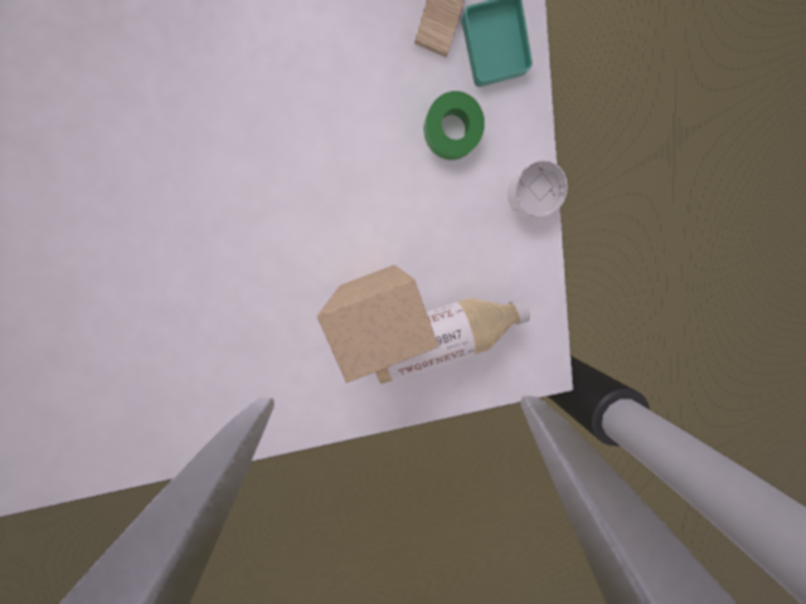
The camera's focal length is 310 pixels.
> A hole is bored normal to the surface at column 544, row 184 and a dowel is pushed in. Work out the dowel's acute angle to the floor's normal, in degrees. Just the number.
0
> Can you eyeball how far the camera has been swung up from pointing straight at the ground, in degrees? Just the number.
12
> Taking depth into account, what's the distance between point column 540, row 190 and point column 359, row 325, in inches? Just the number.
11.9
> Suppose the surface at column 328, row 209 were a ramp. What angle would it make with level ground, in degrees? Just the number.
0
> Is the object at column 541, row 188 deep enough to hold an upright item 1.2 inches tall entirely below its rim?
No
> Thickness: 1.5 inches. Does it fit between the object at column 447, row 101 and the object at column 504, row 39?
No
